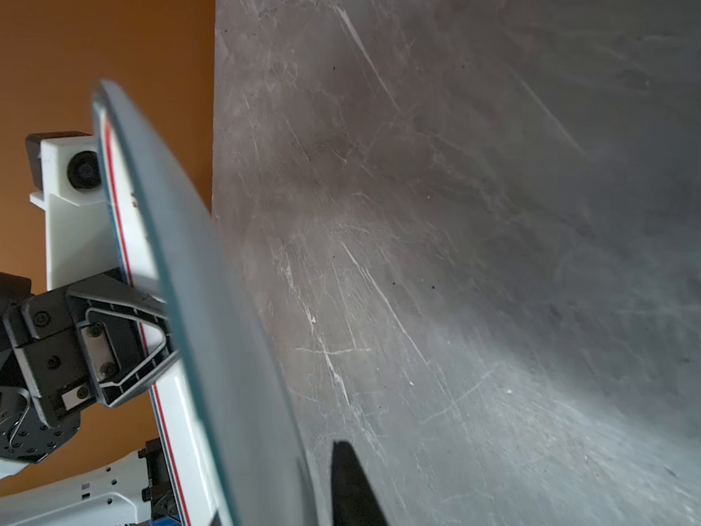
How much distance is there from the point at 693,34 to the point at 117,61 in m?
0.71

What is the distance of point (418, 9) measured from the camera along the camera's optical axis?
25.2 cm

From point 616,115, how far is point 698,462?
12.8cm

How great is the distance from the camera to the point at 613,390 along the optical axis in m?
0.18

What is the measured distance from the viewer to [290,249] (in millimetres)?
418

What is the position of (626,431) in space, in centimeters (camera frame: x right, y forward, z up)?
(11.3, 17.6, -6.5)

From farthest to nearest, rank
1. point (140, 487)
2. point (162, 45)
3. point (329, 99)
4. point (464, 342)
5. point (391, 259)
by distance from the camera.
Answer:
point (162, 45) → point (140, 487) → point (329, 99) → point (391, 259) → point (464, 342)

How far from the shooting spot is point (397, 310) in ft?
0.92

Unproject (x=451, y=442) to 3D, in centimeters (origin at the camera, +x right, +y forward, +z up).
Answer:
(6.1, 24.9, -10.5)

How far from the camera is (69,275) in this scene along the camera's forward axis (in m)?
0.19

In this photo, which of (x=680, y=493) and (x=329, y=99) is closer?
(x=680, y=493)

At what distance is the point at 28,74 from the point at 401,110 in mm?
621

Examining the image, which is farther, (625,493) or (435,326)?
(435,326)

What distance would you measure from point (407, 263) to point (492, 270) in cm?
6.5

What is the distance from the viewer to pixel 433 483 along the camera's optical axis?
262 mm

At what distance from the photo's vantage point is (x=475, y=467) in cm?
23.7

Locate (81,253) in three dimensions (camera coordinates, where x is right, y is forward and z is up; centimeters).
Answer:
(-15.4, 19.2, 0.5)

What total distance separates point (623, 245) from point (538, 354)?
62 millimetres

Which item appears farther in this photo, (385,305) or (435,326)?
(385,305)

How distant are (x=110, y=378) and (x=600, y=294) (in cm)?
23.6

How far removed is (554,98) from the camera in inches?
7.45

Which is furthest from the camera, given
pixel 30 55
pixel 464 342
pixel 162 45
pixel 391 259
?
pixel 162 45

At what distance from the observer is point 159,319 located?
16.2 cm
